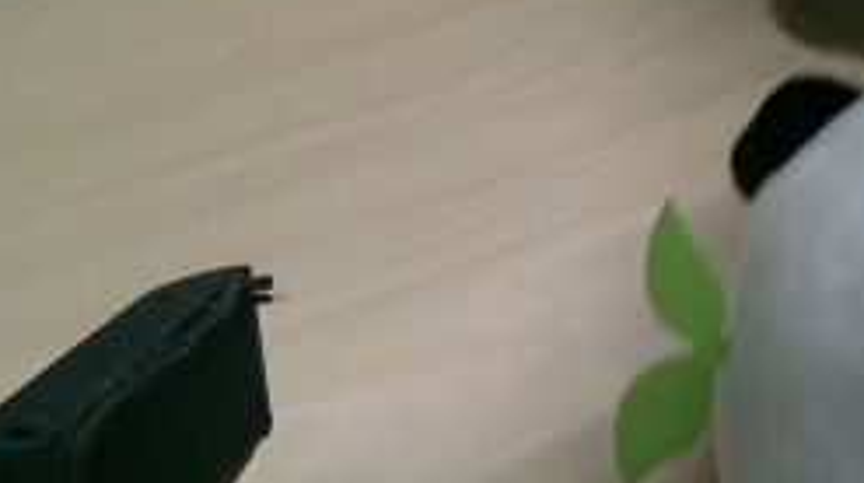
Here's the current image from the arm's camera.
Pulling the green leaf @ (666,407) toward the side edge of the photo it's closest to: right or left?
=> Right.
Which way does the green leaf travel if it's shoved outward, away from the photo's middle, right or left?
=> Right.
